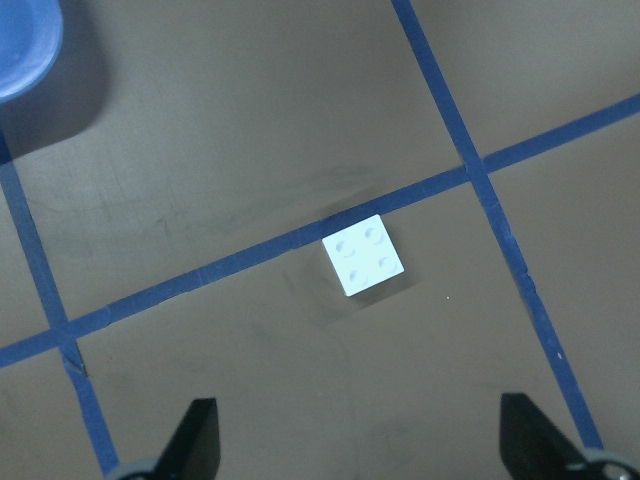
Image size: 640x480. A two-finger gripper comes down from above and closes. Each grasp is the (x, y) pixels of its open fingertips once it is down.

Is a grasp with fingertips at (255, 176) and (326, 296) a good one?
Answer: No

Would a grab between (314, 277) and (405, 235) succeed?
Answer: Yes

